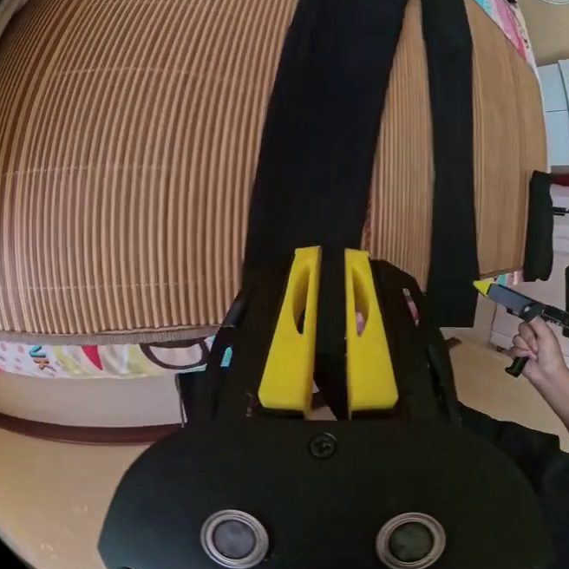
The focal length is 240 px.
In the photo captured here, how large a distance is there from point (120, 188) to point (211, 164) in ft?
0.351

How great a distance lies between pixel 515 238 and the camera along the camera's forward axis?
1.662 ft

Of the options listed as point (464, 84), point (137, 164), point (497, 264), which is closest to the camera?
point (137, 164)

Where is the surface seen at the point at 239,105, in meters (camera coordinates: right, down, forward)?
(-0.062, -0.204, 0.236)

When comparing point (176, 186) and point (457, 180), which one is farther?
point (457, 180)

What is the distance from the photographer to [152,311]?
27.3 cm

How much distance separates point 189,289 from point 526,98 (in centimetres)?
120.7

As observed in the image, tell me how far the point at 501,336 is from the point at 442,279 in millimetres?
2828

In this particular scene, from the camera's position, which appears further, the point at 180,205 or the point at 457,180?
the point at 457,180

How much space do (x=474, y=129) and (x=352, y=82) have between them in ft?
1.181

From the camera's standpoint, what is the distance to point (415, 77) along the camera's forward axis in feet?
0.944

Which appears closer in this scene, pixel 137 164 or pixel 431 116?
pixel 137 164

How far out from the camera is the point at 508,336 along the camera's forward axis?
1.974 metres

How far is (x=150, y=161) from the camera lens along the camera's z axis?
0.229 metres

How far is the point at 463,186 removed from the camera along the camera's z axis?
0.374m

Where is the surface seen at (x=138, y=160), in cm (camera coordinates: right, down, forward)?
(-16.7, -12.6, 22.5)

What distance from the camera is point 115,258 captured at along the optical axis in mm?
245

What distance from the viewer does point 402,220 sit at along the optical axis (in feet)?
1.147

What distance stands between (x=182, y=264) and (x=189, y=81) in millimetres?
212

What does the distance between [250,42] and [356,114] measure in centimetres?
17.6

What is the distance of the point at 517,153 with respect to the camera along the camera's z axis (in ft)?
1.446

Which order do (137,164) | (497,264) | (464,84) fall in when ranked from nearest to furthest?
(137,164)
(464,84)
(497,264)

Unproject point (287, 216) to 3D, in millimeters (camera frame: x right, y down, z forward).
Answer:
(2, -79, 277)
